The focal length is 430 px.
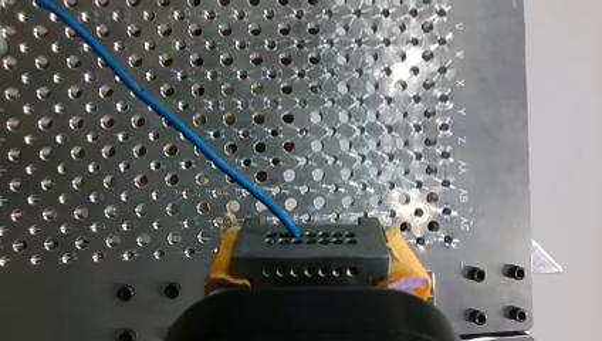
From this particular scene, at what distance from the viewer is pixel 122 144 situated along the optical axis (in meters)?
0.287

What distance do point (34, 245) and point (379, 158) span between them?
0.239 m

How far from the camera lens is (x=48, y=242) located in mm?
286

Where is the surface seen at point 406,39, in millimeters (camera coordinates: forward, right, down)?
(300, 73, -100)

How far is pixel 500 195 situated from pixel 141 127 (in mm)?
255

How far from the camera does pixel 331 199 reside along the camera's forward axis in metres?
0.297

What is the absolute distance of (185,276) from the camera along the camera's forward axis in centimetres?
29.1

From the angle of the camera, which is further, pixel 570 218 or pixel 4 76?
pixel 570 218

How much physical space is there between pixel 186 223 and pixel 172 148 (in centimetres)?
5.3

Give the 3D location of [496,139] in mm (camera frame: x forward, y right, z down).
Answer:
(306, 138, -30)

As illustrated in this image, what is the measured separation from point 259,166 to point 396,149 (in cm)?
9.7

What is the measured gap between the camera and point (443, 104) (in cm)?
30.3

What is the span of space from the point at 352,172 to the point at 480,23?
13.9 cm

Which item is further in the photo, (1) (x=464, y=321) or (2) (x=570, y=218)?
(2) (x=570, y=218)

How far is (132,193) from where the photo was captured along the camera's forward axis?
0.945 feet

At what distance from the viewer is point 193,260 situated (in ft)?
0.955

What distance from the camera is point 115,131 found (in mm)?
286

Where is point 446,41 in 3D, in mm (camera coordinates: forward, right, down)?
(302, 101, -99)

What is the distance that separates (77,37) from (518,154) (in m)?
0.314

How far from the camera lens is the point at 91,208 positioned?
0.938 feet
